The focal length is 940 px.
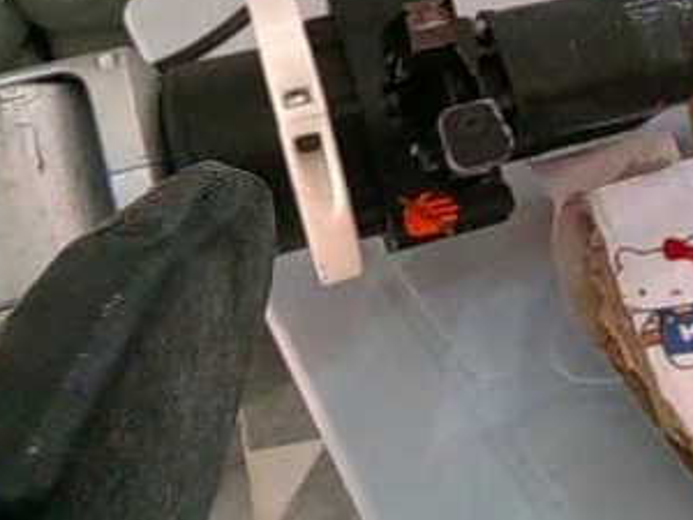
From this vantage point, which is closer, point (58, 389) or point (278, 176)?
point (58, 389)

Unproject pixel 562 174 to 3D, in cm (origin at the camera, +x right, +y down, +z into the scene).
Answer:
(5.2, -2.1, 22.3)

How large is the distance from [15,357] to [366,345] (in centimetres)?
17.2

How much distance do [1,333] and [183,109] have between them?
13.8 centimetres

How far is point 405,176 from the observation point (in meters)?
0.192

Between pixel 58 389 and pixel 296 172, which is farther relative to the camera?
pixel 296 172

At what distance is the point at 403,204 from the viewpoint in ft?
0.632

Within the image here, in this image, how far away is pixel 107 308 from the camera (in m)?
0.072

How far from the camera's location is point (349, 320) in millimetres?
246

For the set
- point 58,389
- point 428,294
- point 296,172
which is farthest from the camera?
point 428,294

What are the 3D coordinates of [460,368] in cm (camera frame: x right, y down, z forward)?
(2.7, 2.5, 22.1)

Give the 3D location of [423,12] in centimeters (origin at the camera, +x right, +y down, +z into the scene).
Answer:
(1.5, -5.0, 18.5)

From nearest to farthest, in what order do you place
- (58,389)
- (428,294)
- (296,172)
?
(58,389) → (296,172) → (428,294)

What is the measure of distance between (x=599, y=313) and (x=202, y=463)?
0.137 meters

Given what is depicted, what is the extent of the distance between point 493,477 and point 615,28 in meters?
0.098

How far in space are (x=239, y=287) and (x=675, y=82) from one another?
13.4 cm

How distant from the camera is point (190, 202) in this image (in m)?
0.090

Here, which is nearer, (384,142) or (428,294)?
(384,142)

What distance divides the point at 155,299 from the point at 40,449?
0.016 m

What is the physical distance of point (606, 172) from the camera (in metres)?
0.221

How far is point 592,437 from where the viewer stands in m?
0.196

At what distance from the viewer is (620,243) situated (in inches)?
8.25

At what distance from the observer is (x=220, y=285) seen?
89mm
